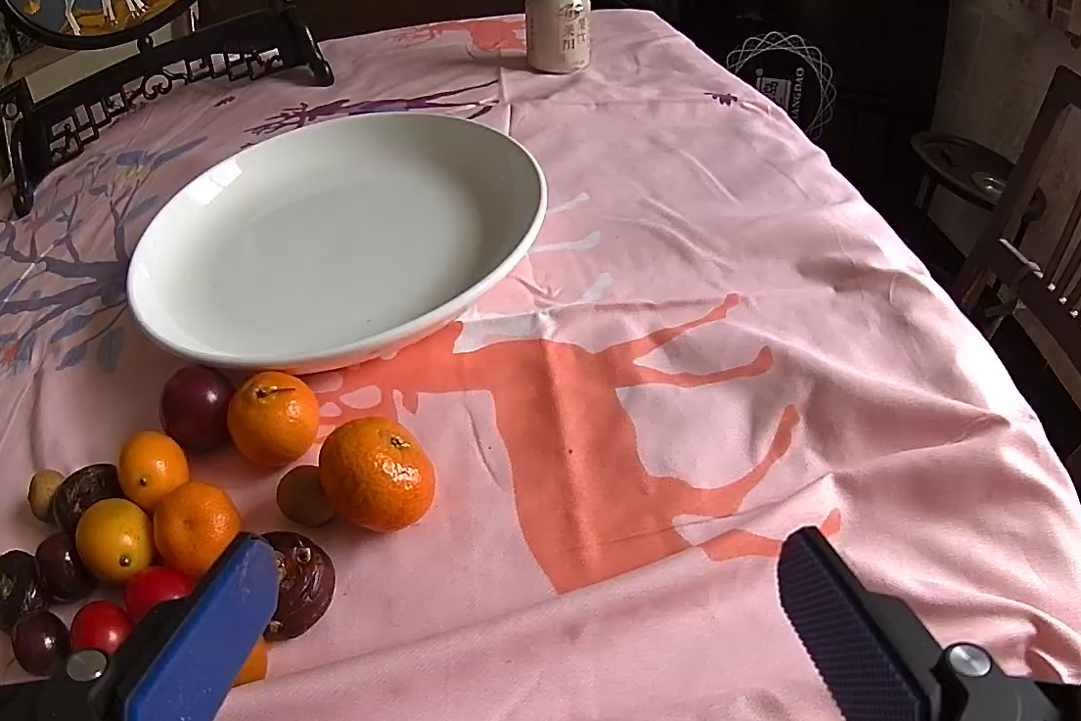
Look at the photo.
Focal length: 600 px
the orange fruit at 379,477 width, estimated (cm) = 3.9
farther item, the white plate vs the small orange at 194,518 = white plate
